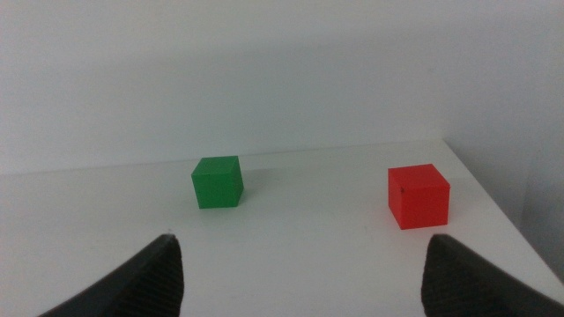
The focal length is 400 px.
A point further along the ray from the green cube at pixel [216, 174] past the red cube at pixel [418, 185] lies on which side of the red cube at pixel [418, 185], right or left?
right

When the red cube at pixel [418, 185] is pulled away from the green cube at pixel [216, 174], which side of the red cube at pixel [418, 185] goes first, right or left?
right

